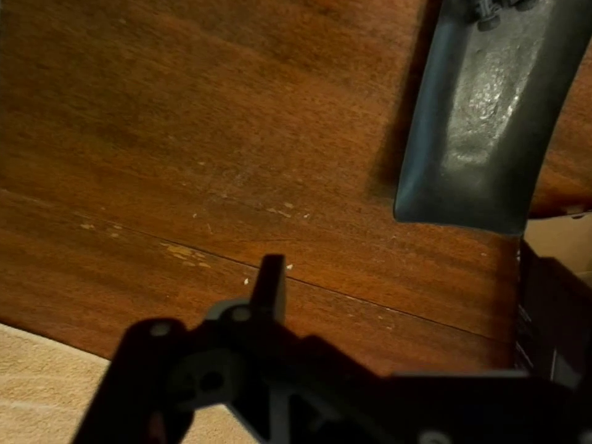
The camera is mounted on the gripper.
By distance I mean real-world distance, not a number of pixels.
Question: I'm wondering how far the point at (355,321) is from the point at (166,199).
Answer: 0.196 m.

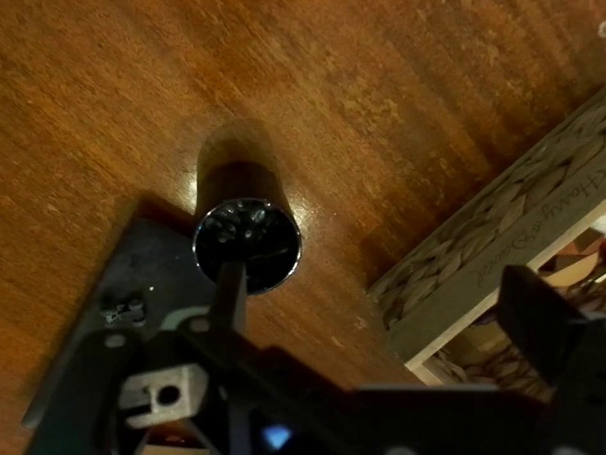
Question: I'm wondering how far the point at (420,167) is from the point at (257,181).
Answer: 0.169 m.

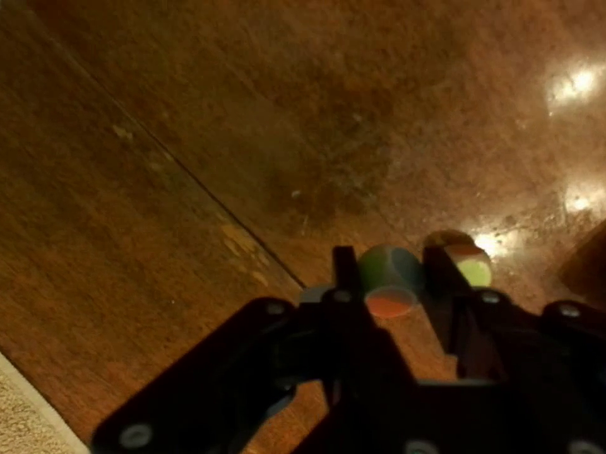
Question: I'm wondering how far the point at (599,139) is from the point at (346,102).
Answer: 0.115 m.

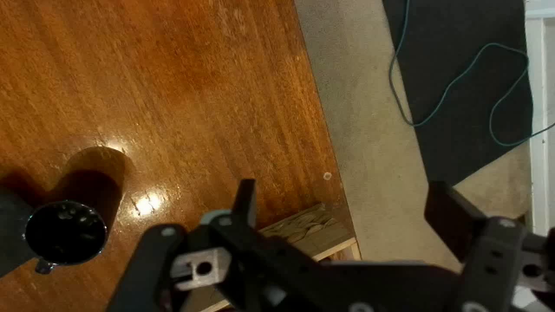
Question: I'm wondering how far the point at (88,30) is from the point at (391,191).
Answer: 1.562 m.

